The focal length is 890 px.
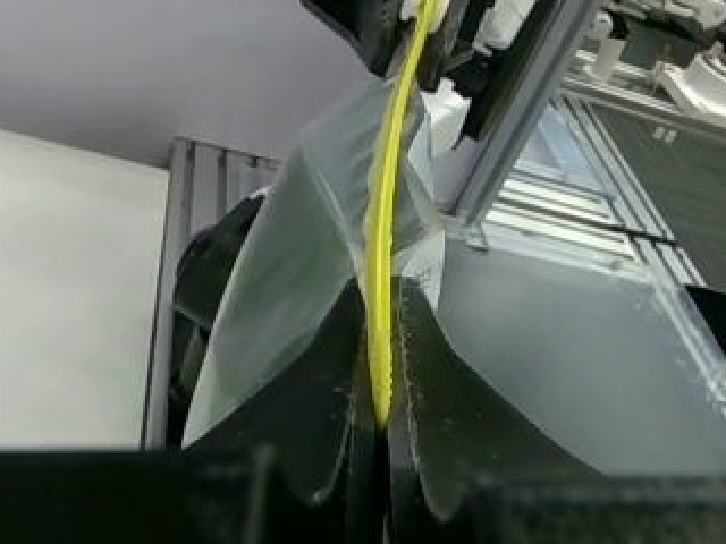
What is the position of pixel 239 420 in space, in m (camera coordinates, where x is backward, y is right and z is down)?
(-0.090, -0.012, 0.015)

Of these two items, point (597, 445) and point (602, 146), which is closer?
point (597, 445)

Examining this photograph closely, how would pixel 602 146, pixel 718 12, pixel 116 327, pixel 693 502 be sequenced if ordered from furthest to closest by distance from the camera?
pixel 718 12
pixel 602 146
pixel 116 327
pixel 693 502

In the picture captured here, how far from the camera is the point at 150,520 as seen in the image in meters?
0.034

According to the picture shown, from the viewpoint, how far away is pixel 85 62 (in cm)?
75.6

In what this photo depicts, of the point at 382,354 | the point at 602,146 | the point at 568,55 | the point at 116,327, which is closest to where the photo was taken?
the point at 382,354

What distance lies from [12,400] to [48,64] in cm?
33.6

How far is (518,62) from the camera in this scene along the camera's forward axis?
66.7 centimetres

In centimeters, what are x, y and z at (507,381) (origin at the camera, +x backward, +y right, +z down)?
(-72.9, 11.7, 8.8)

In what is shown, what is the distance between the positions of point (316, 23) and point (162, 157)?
0.196m

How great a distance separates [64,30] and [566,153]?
0.647 meters

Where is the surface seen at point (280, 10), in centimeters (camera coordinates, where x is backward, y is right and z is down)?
(-74.9, -7.1, -22.6)

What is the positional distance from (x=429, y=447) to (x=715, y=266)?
323.3 cm

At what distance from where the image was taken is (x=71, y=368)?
57.7cm

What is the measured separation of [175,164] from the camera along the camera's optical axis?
31.12 inches

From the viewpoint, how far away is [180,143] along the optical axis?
817 mm

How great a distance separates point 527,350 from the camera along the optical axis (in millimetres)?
773

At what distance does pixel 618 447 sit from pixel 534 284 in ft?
0.645

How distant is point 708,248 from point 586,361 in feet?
8.568

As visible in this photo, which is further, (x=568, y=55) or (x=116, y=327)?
(x=568, y=55)

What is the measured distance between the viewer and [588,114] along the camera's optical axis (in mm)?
1277

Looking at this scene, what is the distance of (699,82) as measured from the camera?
1377 millimetres

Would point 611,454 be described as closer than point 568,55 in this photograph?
Yes
